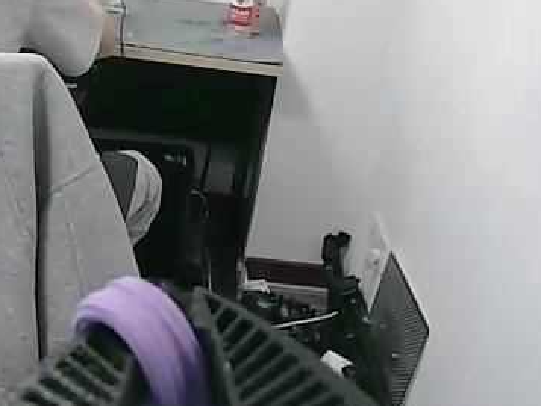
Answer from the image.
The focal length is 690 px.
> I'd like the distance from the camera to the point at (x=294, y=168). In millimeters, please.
approximately 1886 millimeters
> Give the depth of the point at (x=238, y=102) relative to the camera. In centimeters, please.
approximately 187.5 centimeters
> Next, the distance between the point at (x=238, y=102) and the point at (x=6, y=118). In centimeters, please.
approximately 130.0 centimeters
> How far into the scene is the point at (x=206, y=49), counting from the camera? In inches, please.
approximately 63.1 inches
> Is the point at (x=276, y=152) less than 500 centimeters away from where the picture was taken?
yes
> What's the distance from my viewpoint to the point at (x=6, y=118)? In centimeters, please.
approximately 60.0 centimeters
